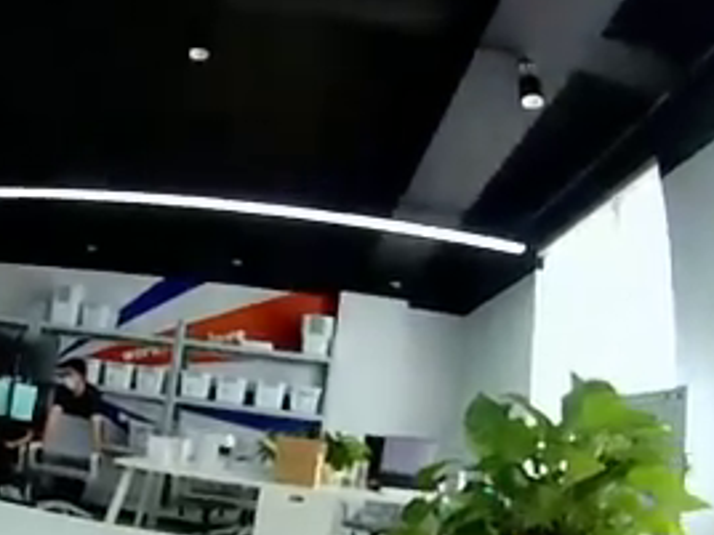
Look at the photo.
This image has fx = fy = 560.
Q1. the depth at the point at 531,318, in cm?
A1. 419.9 centimeters

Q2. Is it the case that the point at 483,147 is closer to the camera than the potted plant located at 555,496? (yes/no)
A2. no

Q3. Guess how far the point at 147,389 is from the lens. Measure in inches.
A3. 182.0 inches

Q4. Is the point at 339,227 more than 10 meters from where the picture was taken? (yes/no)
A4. no

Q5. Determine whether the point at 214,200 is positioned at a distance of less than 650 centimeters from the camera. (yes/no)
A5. yes

